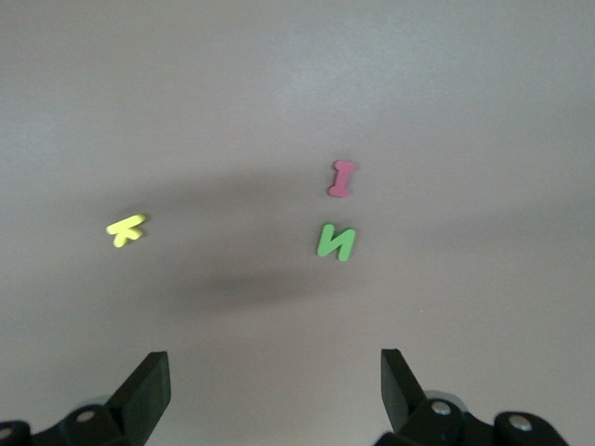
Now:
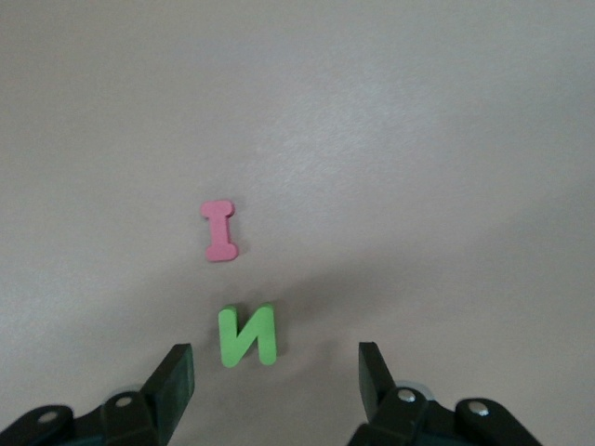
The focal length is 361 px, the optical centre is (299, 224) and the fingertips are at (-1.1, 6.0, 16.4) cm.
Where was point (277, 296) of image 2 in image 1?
[358, 227]
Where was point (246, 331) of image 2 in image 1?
[337, 240]
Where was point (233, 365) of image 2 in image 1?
[323, 255]
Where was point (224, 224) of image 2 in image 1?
[346, 176]
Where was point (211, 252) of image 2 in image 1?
[332, 190]
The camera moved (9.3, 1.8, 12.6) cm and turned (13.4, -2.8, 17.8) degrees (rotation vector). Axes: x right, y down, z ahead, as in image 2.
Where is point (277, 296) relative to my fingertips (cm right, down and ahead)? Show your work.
Same point in image 1: (358, 227)
Lens distortion: small
With the camera's turn undone = (358, 227) rotated by (-13.4, 2.8, -17.8) degrees = (389, 290)
Parallax in x = 389 - 277 = 112 px
Pixels from centre = 389 - 299 = 90 px
Depth = (focal length * move right - pixels from centre * move ahead) / parallax = (361 * 9.3 - 90 * 12.6) / 112 = (3357.3 - 1134) / 112 = 2223.3 / 112 = 19.9 cm
Right of the camera = (x - centre x) * depth / focal length = (277 - 299) * 19.9 / 361 = -1.2 cm
Down from the camera = (y - centre y) * depth / focal length = (296 - 224) * 19.9 / 361 = 4.0 cm
Offset = (right, down, depth) - fingertips = (-1.2, 4.0, 19.9) - (-1.1, 6.0, 16.4) = (-0.1, -2.0, 3.5) cm
Would the fingertips close on that exact spot? no
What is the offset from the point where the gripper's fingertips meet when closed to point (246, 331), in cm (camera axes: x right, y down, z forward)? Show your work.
Same point in image 1: (337, 240)
Lens distortion: small
With the camera's turn undone = (337, 240) rotated by (-13.4, 2.8, -17.8) degrees = (373, 310)
Parallax in x = 373 - 246 = 127 px
Pixels from centre = 373 - 299 = 74 px
Depth = (focal length * move right - pixels from centre * move ahead) / parallax = (361 * 9.3 - 74 * 12.6) / 127 = (3357.3 - 932.4) / 127 = 2424.9 / 127 = 19.1 cm
Right of the camera = (x - centre x) * depth / focal length = (246 - 299) * 19.1 / 361 = -2.8 cm
Down from the camera = (y - centre y) * depth / focal length = (331 - 224) * 19.1 / 361 = 5.7 cm
Offset = (right, down, depth) - fingertips = (-2.8, 5.7, 19.1) - (-1.1, 6.0, 16.4) = (-1.7, -0.3, 2.7) cm
Would the fingertips close on that exact spot? no
